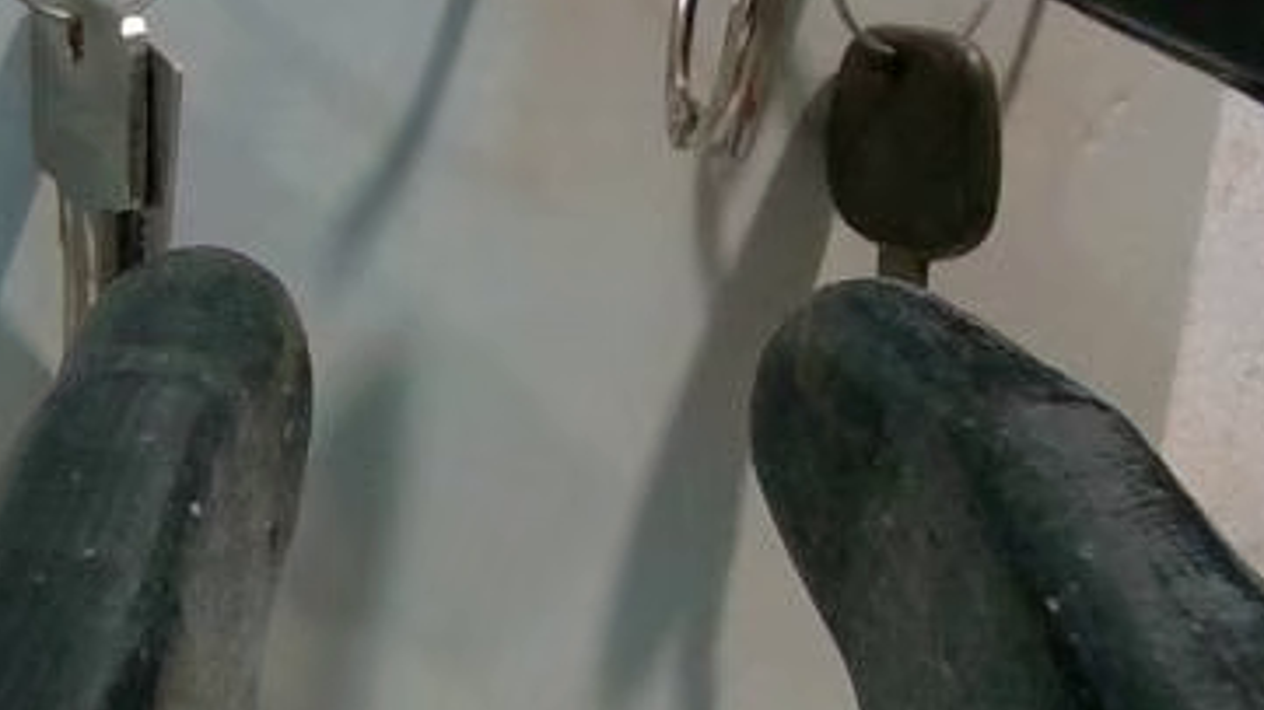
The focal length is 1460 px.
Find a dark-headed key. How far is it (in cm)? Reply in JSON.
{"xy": [915, 127], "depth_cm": 20.4}
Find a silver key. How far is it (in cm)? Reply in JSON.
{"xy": [106, 89], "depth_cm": 13.5}
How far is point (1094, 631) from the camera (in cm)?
6.4
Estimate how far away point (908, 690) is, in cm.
8.1
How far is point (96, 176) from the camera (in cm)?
13.9
